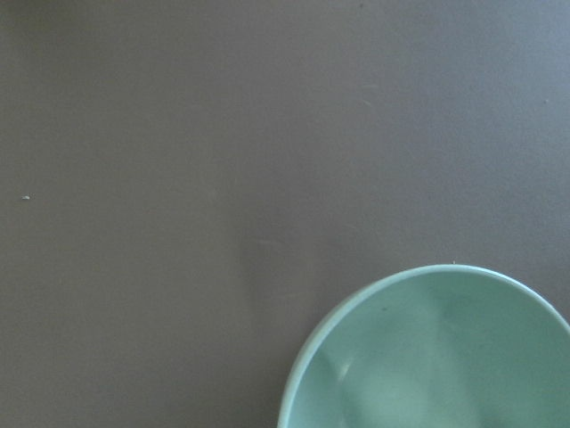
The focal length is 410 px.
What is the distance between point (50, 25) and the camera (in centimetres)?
20.1

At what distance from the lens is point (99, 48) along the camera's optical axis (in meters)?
0.20

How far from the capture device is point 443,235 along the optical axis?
8.88 inches

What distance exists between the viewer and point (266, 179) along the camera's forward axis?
21.2 cm

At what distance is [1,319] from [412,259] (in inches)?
7.90

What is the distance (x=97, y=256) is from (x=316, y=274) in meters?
0.11

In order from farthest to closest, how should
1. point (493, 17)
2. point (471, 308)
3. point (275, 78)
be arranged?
point (493, 17), point (275, 78), point (471, 308)

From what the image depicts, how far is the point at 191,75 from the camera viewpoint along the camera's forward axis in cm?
21.0

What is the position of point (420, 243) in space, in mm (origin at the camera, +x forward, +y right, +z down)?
(223, 73, 15)

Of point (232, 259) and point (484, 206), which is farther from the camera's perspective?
point (484, 206)

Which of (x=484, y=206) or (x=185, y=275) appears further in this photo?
(x=484, y=206)

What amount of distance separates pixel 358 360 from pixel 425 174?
4.13 inches

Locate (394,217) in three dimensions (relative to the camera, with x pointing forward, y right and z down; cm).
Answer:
(22.2, 5.9, 0.0)

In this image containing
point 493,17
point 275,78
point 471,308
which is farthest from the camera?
point 493,17

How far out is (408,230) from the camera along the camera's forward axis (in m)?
0.22

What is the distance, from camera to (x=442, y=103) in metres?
0.23

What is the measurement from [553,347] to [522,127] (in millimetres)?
126

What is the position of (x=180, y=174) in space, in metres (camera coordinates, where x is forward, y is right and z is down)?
(0.205, -0.052, -0.021)

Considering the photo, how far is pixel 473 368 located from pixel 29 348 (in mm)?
212

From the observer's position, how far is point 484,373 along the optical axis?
0.20 meters

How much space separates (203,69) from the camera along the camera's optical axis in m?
0.21

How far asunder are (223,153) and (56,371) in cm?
12.7

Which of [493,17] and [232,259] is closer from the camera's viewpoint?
[232,259]
